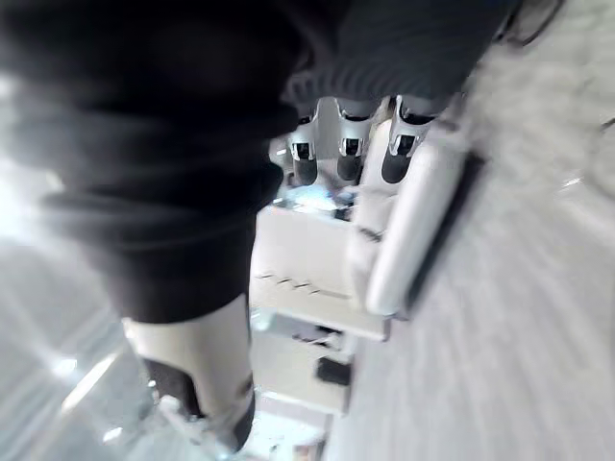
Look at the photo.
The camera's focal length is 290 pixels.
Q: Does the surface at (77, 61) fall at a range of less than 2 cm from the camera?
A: No.
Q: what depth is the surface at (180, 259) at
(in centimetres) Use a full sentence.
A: The camera is separated from the surface at (180, 259) by 6.6 cm.
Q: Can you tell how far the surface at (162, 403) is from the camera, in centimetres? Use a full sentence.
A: Relative to the camera, the surface at (162, 403) sits at a depth of 9.0 cm.
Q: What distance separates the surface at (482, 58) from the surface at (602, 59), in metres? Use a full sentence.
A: The Euclidean distance from the surface at (482, 58) to the surface at (602, 59) measures 0.238 m.
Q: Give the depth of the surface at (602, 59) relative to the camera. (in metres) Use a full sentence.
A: The range from the camera to the surface at (602, 59) is 0.155 m.
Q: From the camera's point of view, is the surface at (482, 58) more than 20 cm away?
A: Yes.
